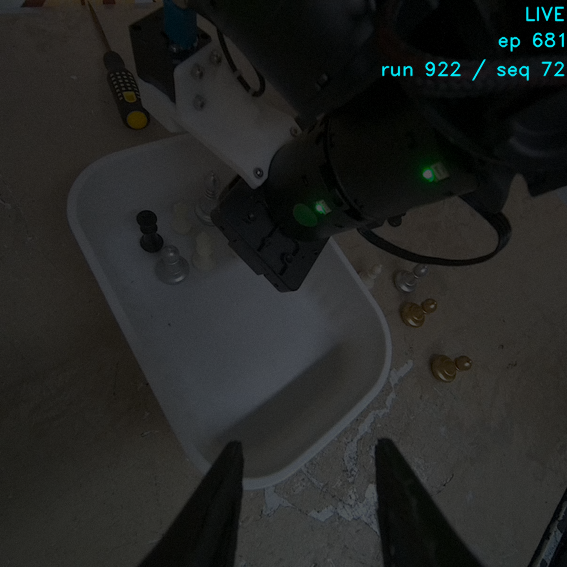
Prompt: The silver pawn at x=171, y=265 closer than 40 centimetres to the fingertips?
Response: Yes

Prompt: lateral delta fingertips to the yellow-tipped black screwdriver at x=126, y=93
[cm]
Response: Left 18.0 centimetres

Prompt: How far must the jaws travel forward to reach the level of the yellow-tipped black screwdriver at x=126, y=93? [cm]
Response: Around 28.8 centimetres

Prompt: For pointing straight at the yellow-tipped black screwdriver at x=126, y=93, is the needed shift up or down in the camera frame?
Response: Up

